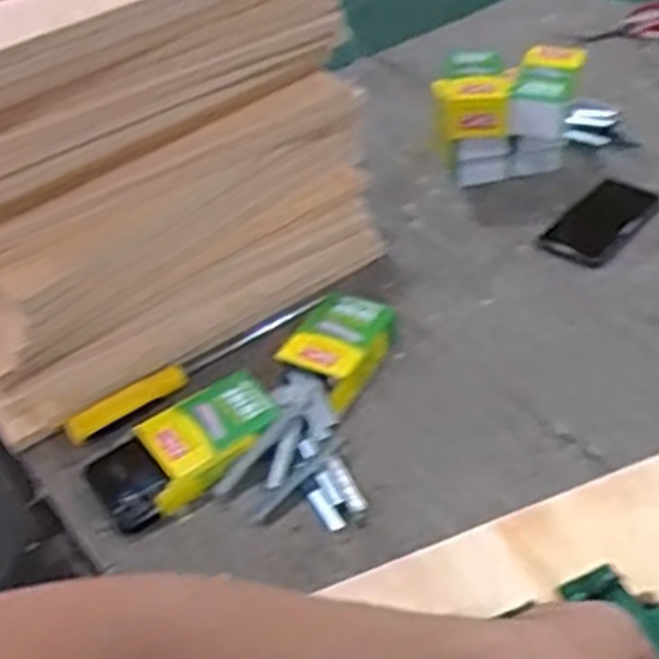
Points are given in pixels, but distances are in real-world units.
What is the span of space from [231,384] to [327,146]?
28.4 cm

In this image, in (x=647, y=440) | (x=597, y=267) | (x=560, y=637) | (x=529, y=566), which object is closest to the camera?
(x=560, y=637)

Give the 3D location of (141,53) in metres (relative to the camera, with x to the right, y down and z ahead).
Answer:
(-0.159, -0.236, 0.750)

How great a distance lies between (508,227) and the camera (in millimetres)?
1008

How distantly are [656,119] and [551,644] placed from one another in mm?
835

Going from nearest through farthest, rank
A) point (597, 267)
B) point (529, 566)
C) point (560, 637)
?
point (560, 637)
point (529, 566)
point (597, 267)

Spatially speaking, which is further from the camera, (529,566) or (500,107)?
(500,107)

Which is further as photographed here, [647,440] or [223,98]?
[223,98]

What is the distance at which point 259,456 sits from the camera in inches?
30.16

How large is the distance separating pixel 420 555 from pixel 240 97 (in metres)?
0.453

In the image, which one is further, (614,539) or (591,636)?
(614,539)

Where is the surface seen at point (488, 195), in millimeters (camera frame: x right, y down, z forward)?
(193, -163, 1066)

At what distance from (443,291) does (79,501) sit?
0.415 metres

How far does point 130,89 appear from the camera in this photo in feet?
2.512

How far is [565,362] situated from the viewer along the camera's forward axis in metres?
0.834

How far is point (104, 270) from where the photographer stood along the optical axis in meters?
0.774

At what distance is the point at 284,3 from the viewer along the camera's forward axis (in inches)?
31.99

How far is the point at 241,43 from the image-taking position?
0.808 meters

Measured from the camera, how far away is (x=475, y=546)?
67.9 cm

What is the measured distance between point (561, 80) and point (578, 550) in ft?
1.778

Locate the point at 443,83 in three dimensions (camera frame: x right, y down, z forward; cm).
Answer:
(13.7, -29.5, 104.7)

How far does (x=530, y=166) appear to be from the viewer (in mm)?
1071

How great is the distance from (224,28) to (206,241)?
198mm
